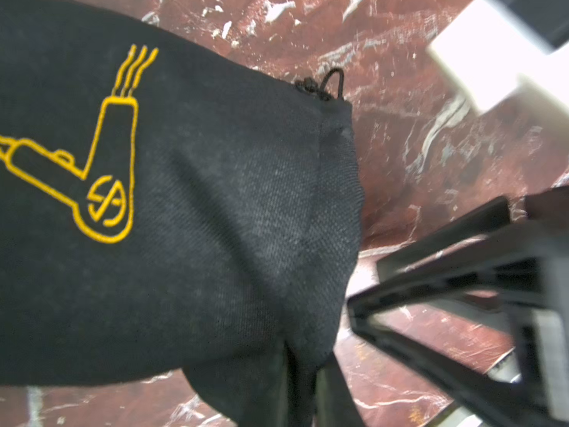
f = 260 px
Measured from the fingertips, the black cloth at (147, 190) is 10 centimeters away.
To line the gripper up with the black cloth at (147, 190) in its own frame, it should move 7 centimeters left and 3 centimeters up.
